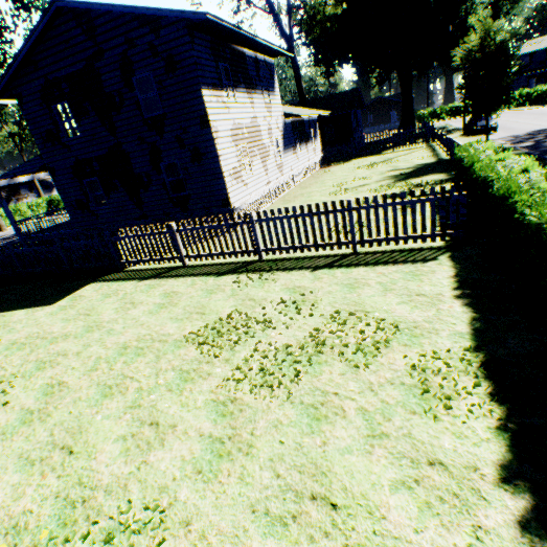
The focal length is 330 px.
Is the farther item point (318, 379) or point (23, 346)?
point (23, 346)

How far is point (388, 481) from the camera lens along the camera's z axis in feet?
12.0

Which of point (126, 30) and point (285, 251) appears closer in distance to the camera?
point (285, 251)

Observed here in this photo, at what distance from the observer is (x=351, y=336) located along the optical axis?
20.5 ft

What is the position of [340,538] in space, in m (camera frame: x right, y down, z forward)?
(0.66, 2.61, 3.24)

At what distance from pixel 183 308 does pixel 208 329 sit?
178 cm

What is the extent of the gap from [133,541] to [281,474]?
1.75m

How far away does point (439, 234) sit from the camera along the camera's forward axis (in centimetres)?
918

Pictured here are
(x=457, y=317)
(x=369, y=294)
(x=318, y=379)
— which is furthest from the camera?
(x=369, y=294)

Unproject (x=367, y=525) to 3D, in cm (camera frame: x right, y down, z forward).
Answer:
(94, 252, 329)

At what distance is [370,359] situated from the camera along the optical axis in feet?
18.2

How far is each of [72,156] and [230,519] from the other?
18.7m

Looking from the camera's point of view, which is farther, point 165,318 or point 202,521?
point 165,318

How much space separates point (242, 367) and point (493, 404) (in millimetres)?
3866

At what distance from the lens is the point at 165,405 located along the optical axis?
549cm

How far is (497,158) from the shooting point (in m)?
10.0

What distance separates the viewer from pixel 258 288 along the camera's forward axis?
9.20m

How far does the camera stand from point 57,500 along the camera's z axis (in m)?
4.34

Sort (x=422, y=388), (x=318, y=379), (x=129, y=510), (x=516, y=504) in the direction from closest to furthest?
(x=516, y=504) → (x=129, y=510) → (x=422, y=388) → (x=318, y=379)

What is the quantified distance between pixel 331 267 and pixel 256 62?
1525 cm

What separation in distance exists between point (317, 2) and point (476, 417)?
125 feet

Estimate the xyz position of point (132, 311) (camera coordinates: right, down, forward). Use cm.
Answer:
(-402, 109, 958)

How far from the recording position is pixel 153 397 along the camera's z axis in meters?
5.83
